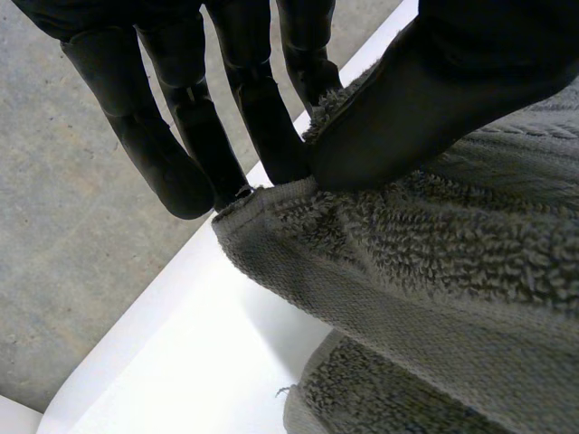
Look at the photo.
**Question:** How far away from the viewer does the spot at pixel (x=234, y=334) sit, in mm? Answer in a sentence.
**Answer:** Along the camera's viewing axis, the spot at pixel (x=234, y=334) is 240 mm out.

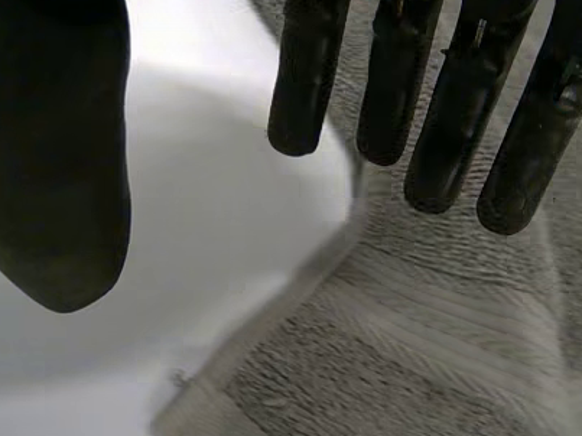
**Question:** How far away from the viewer does the spot at pixel (x=358, y=205) sit, in mm? Answer in a sentence.
**Answer:** Along the camera's viewing axis, the spot at pixel (x=358, y=205) is 216 mm out.

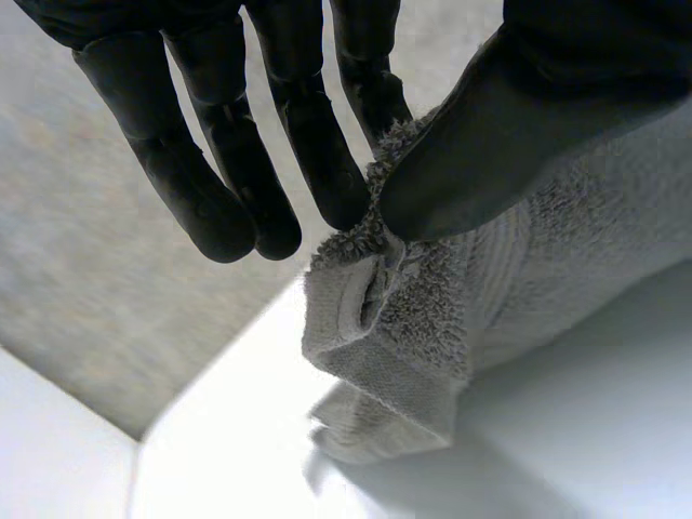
**Question:** How far away from the viewer does the spot at pixel (x=106, y=481) sit, in mm? Answer in a sentence.
**Answer:** Along the camera's viewing axis, the spot at pixel (x=106, y=481) is 571 mm out.

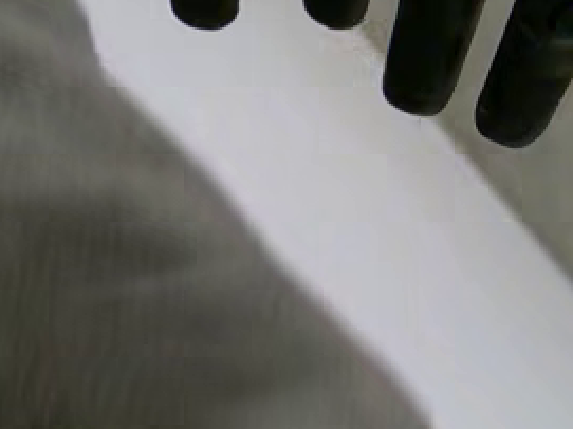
**Question:** How far away from the viewer does the spot at pixel (x=248, y=121) sit, in mm? Answer in a sentence.
**Answer:** Along the camera's viewing axis, the spot at pixel (x=248, y=121) is 458 mm out.

